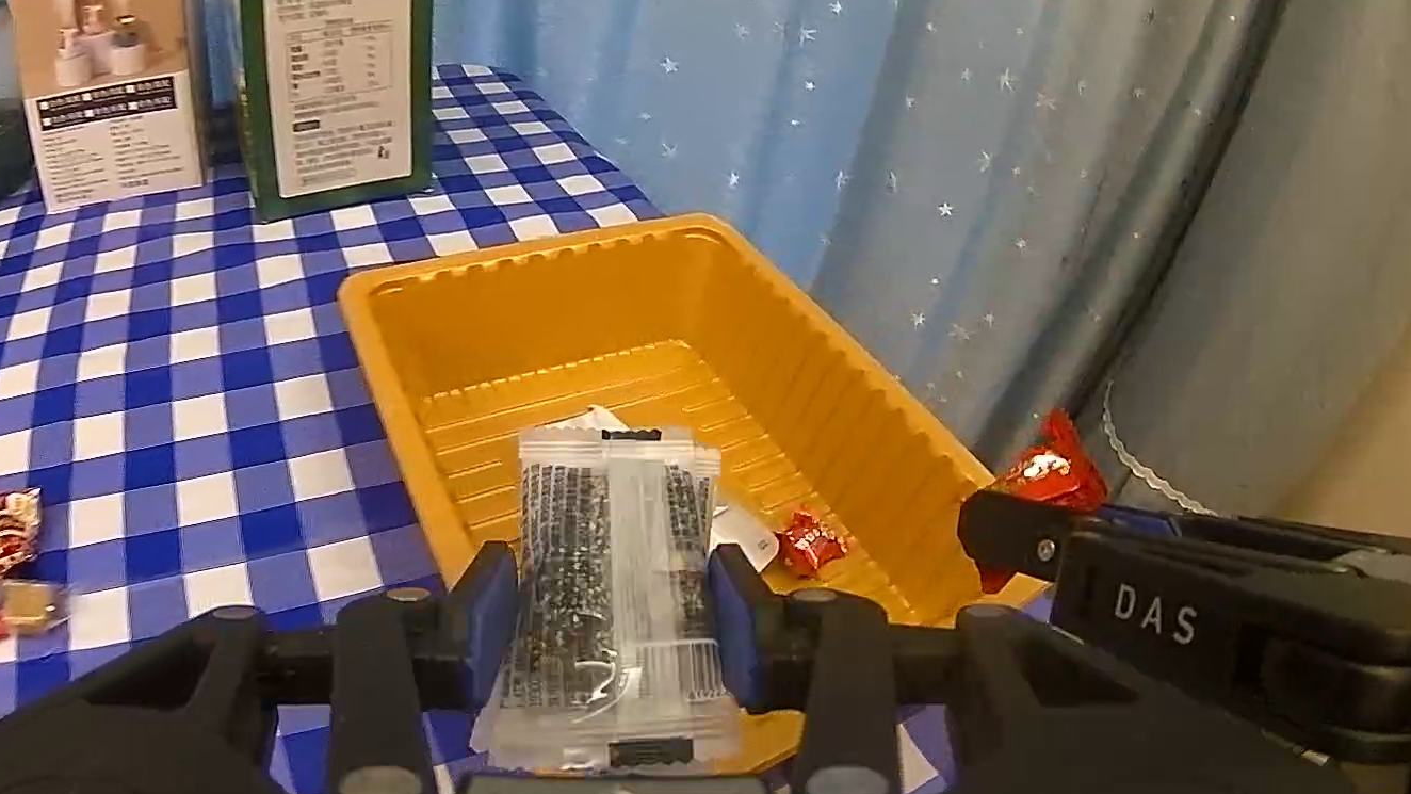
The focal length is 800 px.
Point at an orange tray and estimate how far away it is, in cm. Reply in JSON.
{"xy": [668, 324], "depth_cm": 45.0}
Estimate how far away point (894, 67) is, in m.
0.924
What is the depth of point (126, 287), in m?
0.432
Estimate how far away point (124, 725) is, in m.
0.061
